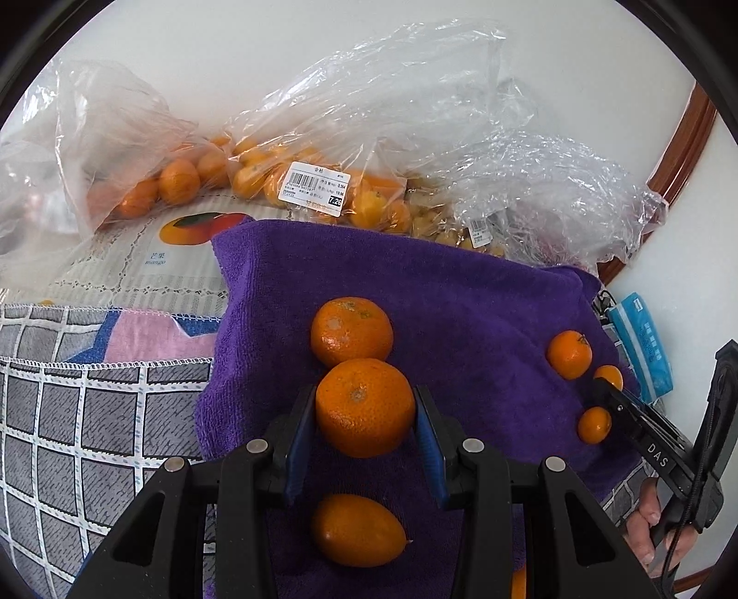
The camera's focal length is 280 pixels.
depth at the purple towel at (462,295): 217 mm.
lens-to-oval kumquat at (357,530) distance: 83 mm.
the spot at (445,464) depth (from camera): 70 mm.
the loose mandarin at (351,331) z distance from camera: 132 mm.
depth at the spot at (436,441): 80 mm.
